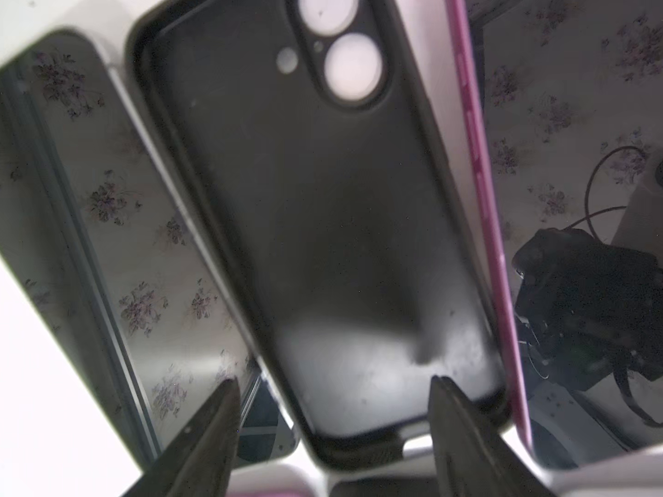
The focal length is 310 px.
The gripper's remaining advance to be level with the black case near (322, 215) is 2.5 cm.
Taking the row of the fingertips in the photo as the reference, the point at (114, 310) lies above it.
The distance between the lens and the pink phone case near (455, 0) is 8.2 cm.
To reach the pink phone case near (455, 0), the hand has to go right.
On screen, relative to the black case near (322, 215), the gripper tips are lower.
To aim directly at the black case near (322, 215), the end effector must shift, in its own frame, up.
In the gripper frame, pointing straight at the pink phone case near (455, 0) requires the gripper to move up.
